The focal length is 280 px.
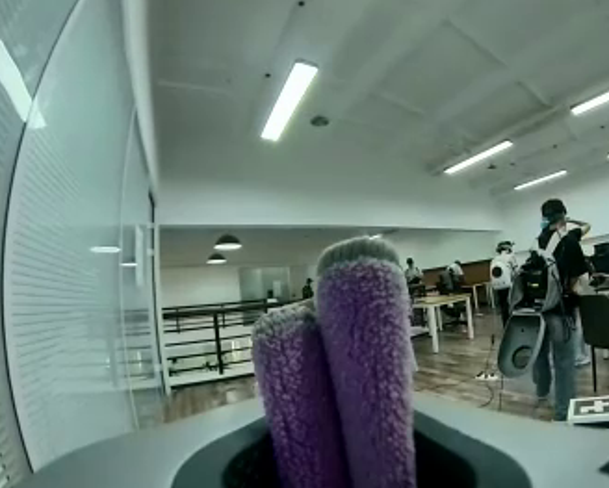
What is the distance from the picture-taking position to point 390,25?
247.9 cm

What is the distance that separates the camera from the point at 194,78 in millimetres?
3001

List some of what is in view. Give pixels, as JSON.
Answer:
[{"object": "folded purple cloth", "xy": [362, 390]}]

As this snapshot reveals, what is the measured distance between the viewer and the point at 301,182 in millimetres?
4483

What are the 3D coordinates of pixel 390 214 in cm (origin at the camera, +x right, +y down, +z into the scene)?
(161.5, -56.7, 507.7)

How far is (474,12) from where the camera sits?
2.146 meters

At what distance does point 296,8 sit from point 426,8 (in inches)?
52.44

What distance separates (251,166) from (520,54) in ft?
13.412

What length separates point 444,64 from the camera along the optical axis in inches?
117.48

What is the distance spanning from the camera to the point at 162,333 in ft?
10.504

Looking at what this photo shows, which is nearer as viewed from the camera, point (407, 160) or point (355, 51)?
point (355, 51)

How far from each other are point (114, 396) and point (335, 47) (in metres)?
3.622

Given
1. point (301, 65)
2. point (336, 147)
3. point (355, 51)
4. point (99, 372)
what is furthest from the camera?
point (336, 147)

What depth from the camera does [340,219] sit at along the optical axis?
15.236 ft

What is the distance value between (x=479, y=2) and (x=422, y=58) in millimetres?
990

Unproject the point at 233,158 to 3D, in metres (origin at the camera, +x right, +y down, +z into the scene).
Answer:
(-1.087, -1.282, 4.114)

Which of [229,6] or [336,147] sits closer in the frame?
[229,6]

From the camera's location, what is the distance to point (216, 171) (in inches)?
157.26
